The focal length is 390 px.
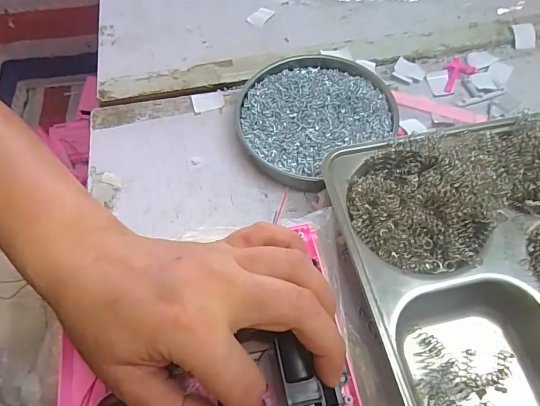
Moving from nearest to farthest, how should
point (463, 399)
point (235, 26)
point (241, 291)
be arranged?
1. point (241, 291)
2. point (463, 399)
3. point (235, 26)

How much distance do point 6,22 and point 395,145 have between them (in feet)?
3.998

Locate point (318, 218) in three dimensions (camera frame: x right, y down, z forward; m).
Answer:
(0.034, 0.011, 0.280)

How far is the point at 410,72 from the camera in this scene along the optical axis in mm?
387

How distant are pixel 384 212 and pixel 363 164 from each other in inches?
1.64

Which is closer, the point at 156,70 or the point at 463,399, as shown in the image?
the point at 463,399

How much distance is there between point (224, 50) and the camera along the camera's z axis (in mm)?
403

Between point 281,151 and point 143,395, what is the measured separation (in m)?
0.213

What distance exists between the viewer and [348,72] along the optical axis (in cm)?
36.8

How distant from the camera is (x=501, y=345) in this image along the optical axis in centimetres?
25.9

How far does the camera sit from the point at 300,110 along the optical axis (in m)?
0.354

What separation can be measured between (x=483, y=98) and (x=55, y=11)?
3.721 feet

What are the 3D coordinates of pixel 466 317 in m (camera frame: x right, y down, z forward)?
(0.131, 0.076, 0.263)

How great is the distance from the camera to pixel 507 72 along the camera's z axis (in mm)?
383

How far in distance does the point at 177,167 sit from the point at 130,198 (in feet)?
0.154

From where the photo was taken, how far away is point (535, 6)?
0.420 meters

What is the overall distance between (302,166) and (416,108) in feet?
0.429

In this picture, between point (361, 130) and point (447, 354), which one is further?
point (361, 130)

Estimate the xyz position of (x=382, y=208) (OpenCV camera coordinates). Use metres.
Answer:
(0.077, 0.004, 0.273)

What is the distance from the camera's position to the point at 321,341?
0.181 m

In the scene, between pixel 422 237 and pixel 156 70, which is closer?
pixel 422 237

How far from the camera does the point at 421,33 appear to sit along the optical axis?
0.406m

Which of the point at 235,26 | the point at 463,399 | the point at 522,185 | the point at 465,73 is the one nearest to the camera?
the point at 463,399
